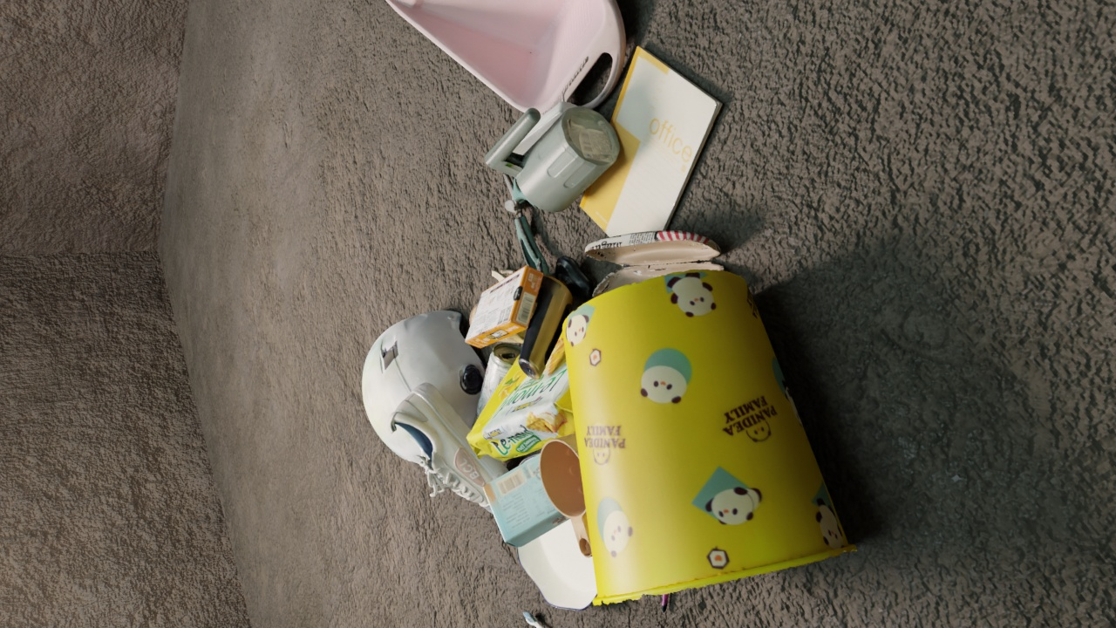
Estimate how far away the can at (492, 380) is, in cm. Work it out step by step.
Edge pixels: (520, 345), (477, 409)
Real span ~ 10.9 cm
Span in pixels = sqrt((520 - 477)**2 + (409 - 345)**2) = 77 px
Focal length ~ 800 px
Distance = focal length * real span / span in pixels = 800 * 10.9 / 77 = 113.2 cm
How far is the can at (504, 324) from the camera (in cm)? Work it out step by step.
Edge pixels: (469, 319), (534, 310)
Real span ~ 9.0 cm
Span in pixels = sqrt((534 - 469)**2 + (319 - 310)**2) = 66 px
Distance = focal length * real span / span in pixels = 800 * 9.0 / 66 = 109.1 cm
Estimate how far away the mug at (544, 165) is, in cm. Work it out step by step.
Edge pixels: (599, 113), (513, 200)
Real span ~ 14.1 cm
Span in pixels = sqrt((599 - 513)**2 + (200 - 113)**2) = 122 px
Distance = focal length * real span / span in pixels = 800 * 14.1 / 122 = 92.5 cm
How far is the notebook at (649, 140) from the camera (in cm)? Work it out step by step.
Edge pixels: (678, 72), (609, 236)
Real span ~ 19.8 cm
Span in pixels = sqrt((678 - 609)**2 + (236 - 72)**2) = 178 px
Distance = focal length * real span / span in pixels = 800 * 19.8 / 178 = 89.0 cm
